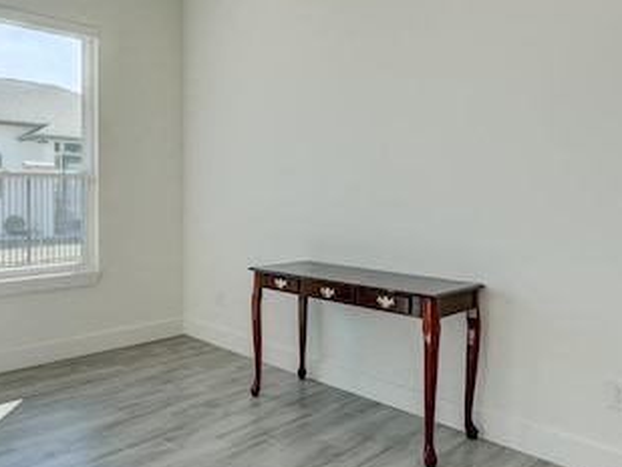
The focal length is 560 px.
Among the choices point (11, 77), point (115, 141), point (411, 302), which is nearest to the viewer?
point (411, 302)

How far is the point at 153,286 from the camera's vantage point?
14.1 ft

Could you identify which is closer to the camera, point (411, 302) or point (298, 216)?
point (411, 302)

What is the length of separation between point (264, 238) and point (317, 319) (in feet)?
2.18

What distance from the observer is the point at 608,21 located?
102 inches

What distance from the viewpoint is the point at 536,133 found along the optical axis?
2.81 metres

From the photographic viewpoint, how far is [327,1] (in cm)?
346

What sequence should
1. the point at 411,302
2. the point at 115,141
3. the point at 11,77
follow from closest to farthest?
the point at 411,302
the point at 11,77
the point at 115,141

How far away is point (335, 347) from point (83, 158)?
2.19 meters

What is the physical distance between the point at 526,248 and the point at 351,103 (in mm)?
1229

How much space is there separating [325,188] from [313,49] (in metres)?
0.89

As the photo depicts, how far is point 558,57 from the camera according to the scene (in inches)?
107

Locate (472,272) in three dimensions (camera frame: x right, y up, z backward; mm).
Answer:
(748, -178, -3033)

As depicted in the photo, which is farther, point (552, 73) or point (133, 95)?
point (133, 95)

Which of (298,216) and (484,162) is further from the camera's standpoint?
(298,216)

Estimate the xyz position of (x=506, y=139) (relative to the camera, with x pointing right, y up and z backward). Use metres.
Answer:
(0.88, 0.46, -2.89)

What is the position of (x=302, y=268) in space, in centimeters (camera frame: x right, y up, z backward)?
(-8, -19, -332)

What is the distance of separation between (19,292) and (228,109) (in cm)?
199

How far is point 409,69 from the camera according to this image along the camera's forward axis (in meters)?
3.15

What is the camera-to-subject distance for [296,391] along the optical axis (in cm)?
347

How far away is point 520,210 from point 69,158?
9.37 ft

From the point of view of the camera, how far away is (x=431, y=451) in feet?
8.85

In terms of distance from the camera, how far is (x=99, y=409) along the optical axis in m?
2.95
